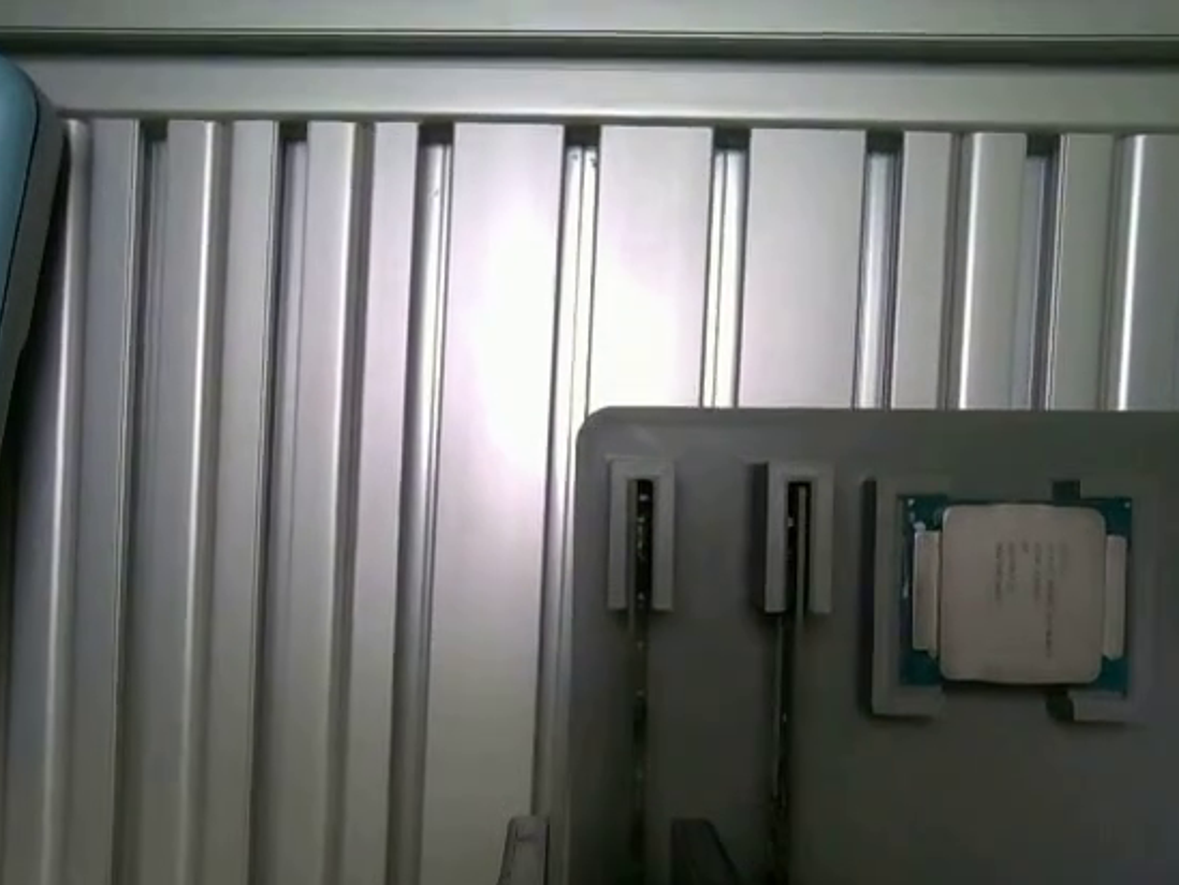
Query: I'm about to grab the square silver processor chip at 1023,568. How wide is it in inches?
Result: 1.5 inches.
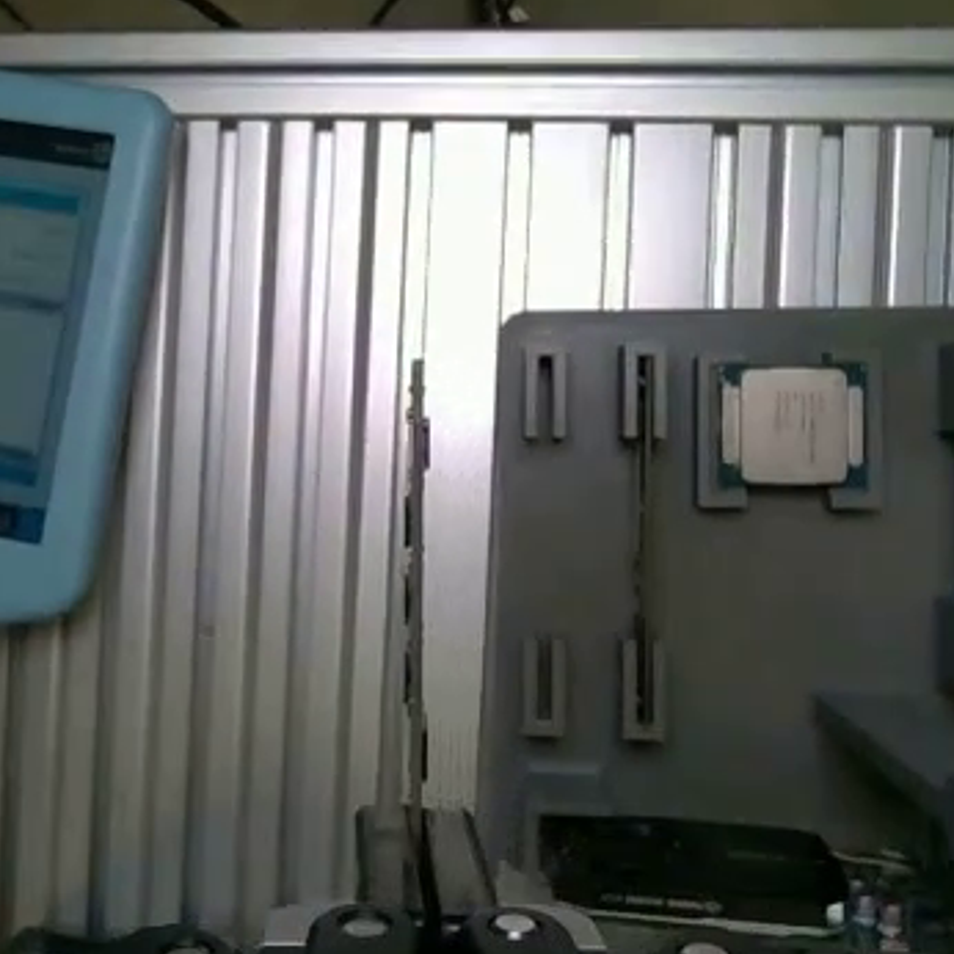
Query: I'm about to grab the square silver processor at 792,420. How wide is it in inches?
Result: 2.0 inches.
